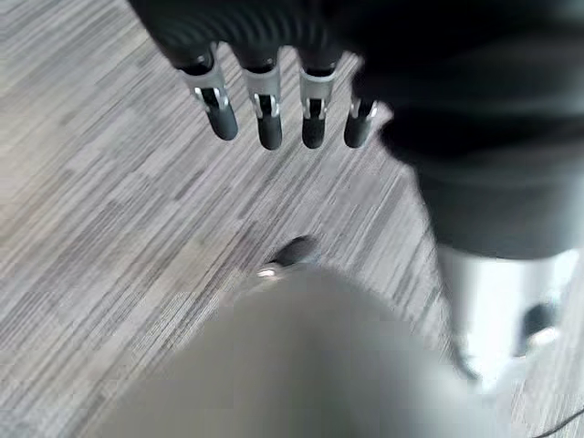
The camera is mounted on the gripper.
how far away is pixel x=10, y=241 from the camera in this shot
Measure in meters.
0.548
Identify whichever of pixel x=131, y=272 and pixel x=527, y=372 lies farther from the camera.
pixel x=527, y=372
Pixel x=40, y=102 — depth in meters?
0.615
